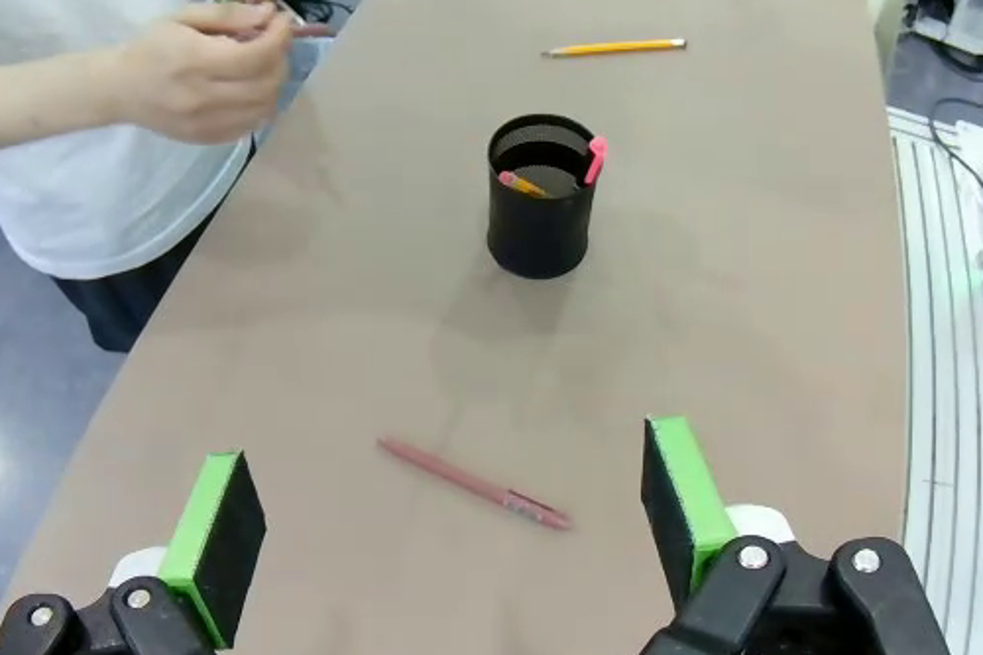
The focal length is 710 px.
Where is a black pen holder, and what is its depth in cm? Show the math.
Pixel: (537, 235)
Opposite edges: (541, 115), (541, 278)
Apparent span = 278 − 115 = 163 px
True span ≈ 12.5 cm
Distance = focal length × true span ÷ apparent span = 710 × 12.5 ÷ 163 = 54.4 cm
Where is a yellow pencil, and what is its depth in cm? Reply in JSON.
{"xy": [624, 44], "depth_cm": 71.3}
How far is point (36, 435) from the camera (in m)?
1.515
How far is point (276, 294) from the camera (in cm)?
56.5
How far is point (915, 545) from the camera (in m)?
0.515
